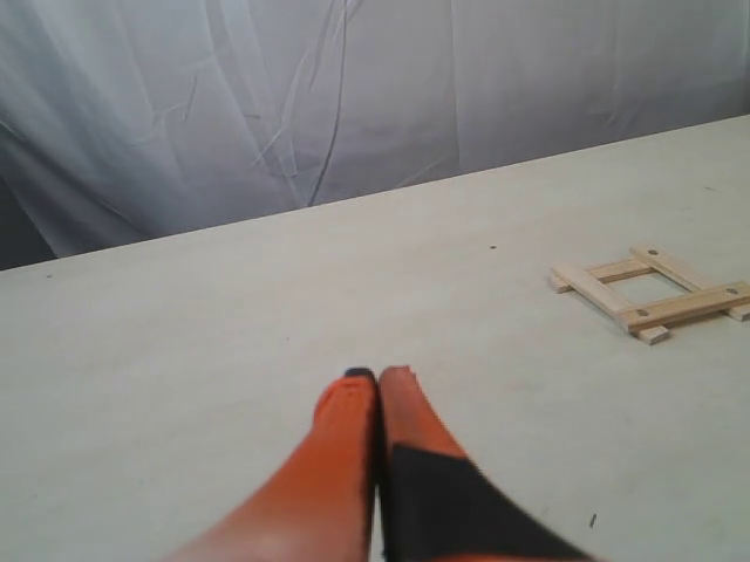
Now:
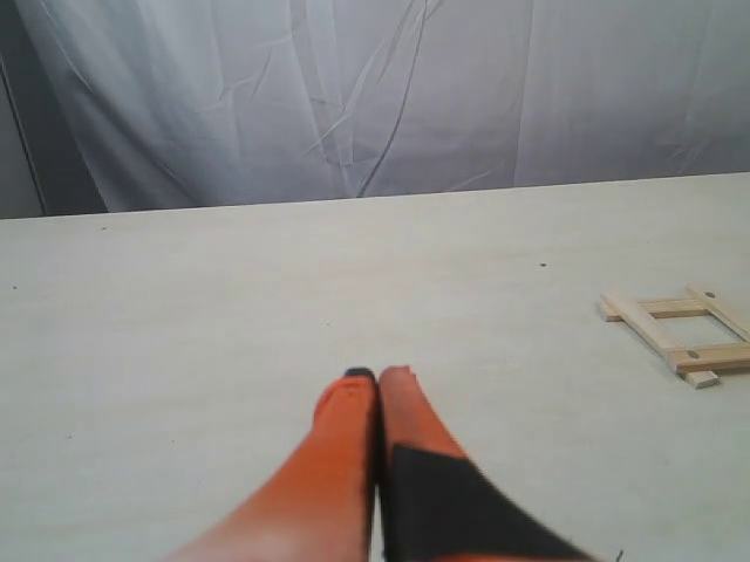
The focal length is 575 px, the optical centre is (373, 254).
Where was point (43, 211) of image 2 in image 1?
out of view
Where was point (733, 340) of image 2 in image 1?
[679, 292]
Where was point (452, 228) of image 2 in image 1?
[403, 224]
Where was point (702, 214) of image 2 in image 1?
[639, 176]
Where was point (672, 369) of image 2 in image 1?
[624, 330]
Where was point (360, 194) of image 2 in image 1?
[311, 203]
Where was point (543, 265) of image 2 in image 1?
[493, 247]
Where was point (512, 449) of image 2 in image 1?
[481, 432]
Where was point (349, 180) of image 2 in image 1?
[297, 190]
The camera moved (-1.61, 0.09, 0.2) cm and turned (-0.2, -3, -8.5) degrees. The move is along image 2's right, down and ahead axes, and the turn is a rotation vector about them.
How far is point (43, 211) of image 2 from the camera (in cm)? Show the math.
Match in image 1: out of view, so can't triangulate
Depth by eye: about 91.7 cm
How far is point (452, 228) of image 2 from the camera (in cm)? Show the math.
Match in image 1: (403, 224)
Lens distortion: small
With the camera's turn undone = (403, 224) rotated by (0.2, 3, 8.5) degrees = (437, 229)
Parallax in x = 437 - 452 = -15 px
Pixels from centre = 437 - 373 = 64 px
Depth = (focal length * move right - pixels from centre * move ahead) / parallax = (575 * (-1.61) - 64 * 0.2) / (-15) = (-925.75 - 12.8) / (-15) = -938.55 / (-15) = 62.6 cm
